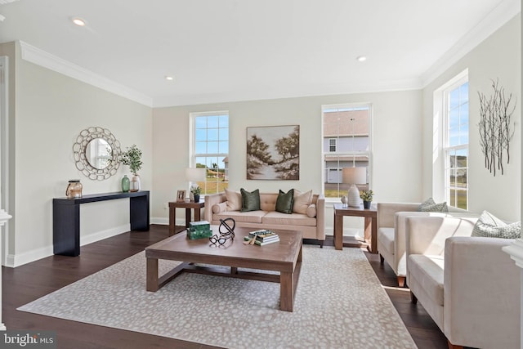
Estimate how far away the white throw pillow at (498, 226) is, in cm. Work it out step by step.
Endpoints: (475, 223), (520, 226)
True size ≈ 34.1 cm
Size in pixels = √((520 − 475)² + (226 − 223)²) = 45 px
Focal length ≈ 240 px
Depth = focal length × true size / size in pixels = 240 × 34.1 / 45 = 181.9 cm
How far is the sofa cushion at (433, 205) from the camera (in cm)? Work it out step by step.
Endpoints: (419, 205), (448, 207)
True size ≈ 33.4 cm
Size in pixels = √((448 − 419)² + (207 − 205)²) = 29 px
Depth = focal length × true size / size in pixels = 240 × 33.4 / 29 = 276.4 cm
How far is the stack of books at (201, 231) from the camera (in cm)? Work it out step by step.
Endpoints: (187, 229), (211, 230)
True size ≈ 27.7 cm
Size in pixels = √((211 − 187)² + (230 − 229)²) = 24 px
Depth = focal length × true size / size in pixels = 240 × 27.7 / 24 = 277.0 cm
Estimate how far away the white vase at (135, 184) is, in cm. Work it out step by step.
Endpoints: (135, 174), (135, 191)
True size ≈ 32.3 cm
Size in pixels = 191 − 174 = 17 px
Depth = focal length × true size / size in pixels = 240 × 32.3 / 17 = 456.0 cm
